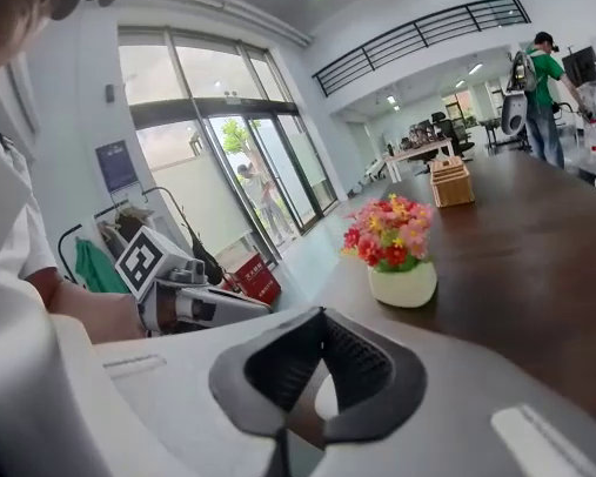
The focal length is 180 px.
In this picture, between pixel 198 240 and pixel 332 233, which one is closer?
pixel 198 240

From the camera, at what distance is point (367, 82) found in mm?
3096

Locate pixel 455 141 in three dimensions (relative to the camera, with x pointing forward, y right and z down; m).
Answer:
(2.071, 2.639, -1.630)

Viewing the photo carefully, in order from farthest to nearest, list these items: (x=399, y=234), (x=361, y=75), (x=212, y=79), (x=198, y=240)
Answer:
(x=361, y=75)
(x=212, y=79)
(x=198, y=240)
(x=399, y=234)

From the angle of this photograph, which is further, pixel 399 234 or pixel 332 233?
pixel 332 233

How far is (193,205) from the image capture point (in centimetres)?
191.7

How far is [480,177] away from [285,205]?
104.90 inches

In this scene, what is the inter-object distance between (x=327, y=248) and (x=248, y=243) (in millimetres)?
1050

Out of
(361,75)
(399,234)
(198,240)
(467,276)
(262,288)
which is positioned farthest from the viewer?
(361,75)

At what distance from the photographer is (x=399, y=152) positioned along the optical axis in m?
2.044

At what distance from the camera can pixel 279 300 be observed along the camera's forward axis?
1736 millimetres

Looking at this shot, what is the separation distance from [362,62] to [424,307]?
523.7 cm

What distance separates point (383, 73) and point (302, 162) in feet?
9.570

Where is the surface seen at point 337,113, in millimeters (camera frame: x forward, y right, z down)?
(4349, 1071, -3612)

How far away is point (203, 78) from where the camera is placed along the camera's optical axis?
1.965 m

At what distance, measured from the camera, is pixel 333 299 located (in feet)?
1.224

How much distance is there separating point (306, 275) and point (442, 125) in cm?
332.0

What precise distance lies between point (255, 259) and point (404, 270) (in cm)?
161.2

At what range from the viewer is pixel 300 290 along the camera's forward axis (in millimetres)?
1714

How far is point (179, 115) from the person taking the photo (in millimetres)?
1728

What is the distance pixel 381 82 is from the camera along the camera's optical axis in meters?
2.934

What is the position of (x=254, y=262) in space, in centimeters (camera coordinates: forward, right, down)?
(171.9, -41.9, 23.3)

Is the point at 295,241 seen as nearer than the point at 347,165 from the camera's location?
Yes
